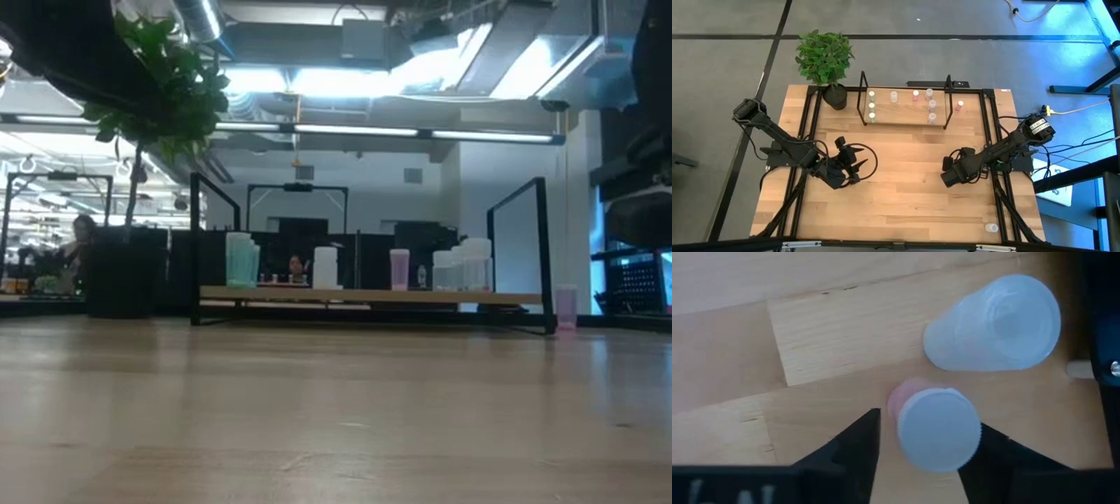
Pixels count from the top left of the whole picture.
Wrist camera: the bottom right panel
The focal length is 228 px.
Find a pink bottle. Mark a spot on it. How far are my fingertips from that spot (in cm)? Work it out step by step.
Where the fingertips would meet: at (918, 415), depth ~ 10.9 cm
Pink bottle: at (938, 426), depth ~ 6.9 cm
Ahead = object depth - fingertip depth = 6.9 - 10.9 = -4.0 cm
Right of the fingertips ~ 0.2 cm
Down from the fingertips ~ -0.3 cm
Distance = sqrt(ahead**2 + right**2 + down**2) = sqrt((-4.0)**2 + 0.2**2 + (-0.3)**2) = 4.0 cm
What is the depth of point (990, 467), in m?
0.072
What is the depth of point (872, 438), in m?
0.084
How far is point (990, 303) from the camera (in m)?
0.073
